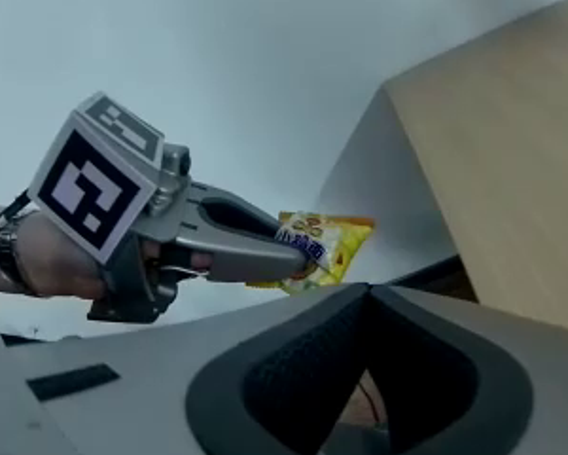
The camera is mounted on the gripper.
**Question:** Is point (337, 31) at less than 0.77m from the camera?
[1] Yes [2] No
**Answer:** 1

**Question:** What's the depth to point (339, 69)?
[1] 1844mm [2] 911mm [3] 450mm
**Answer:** 3

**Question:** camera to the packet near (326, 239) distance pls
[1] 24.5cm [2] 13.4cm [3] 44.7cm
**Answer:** 1

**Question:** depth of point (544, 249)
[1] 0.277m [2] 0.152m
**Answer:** 2

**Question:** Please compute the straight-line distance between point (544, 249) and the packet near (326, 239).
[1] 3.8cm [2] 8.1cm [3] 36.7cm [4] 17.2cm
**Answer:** 4

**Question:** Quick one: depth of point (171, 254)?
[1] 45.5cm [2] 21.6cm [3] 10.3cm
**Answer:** 2

